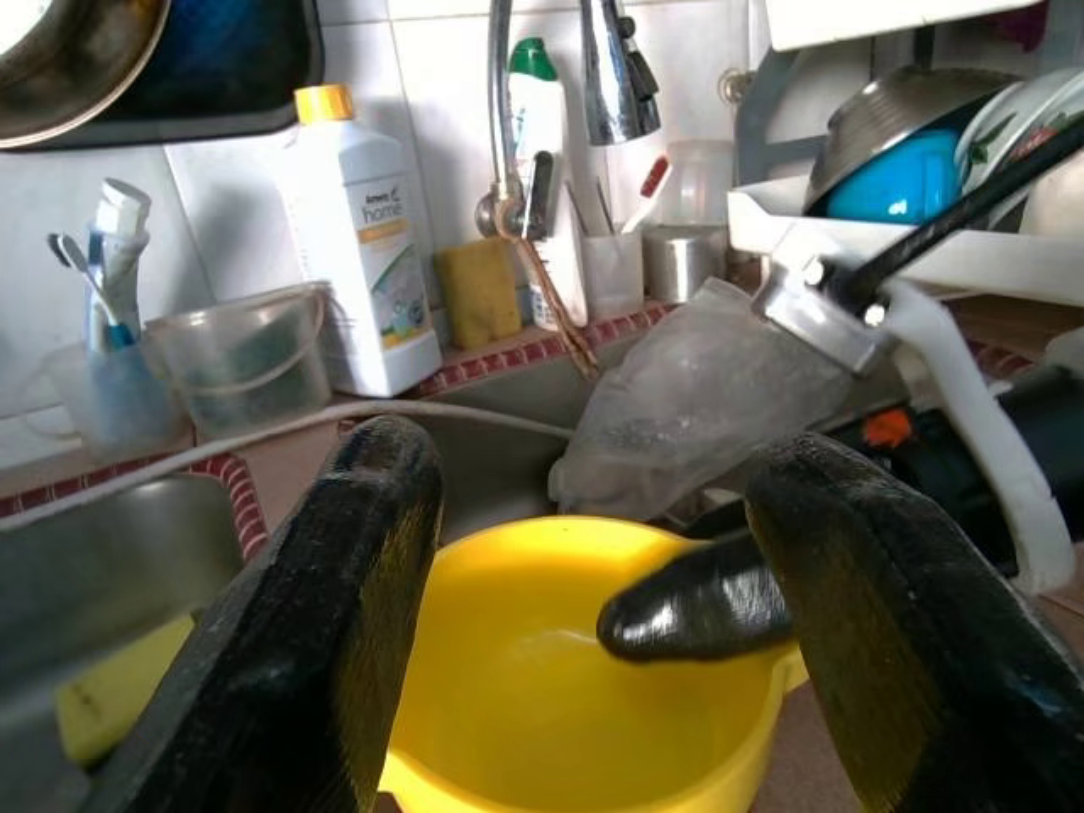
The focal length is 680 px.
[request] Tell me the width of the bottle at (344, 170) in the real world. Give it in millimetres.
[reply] ~86 millimetres
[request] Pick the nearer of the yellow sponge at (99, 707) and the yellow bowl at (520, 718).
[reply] the yellow bowl
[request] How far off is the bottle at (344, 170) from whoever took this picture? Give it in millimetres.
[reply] ~466 millimetres
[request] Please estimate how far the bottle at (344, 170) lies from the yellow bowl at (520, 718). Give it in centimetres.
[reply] ~38.9 centimetres
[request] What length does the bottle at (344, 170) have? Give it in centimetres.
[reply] ~22.3 centimetres
